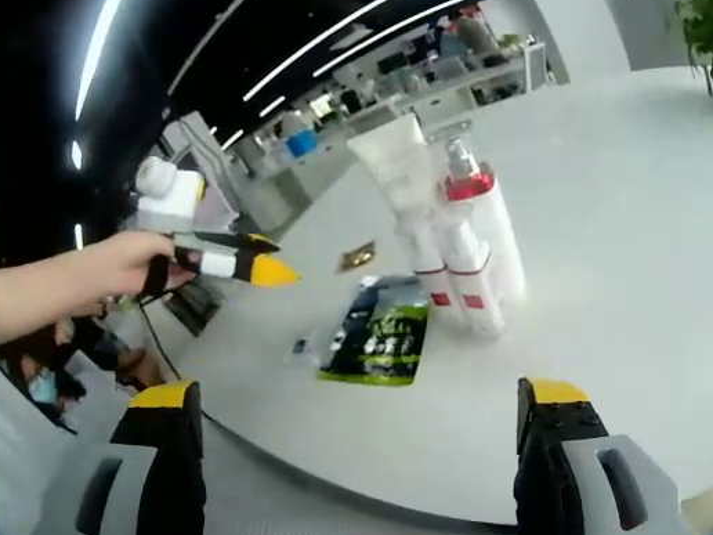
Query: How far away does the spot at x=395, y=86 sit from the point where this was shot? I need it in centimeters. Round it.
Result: 409 centimeters
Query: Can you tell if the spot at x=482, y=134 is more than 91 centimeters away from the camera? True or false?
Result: false
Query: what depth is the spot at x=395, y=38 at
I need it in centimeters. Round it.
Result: 376 centimeters
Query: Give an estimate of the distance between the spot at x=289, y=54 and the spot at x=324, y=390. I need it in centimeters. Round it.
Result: 499 centimeters
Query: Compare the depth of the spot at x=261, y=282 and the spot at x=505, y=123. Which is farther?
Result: the spot at x=505, y=123
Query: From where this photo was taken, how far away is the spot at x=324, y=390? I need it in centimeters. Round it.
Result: 29 centimeters
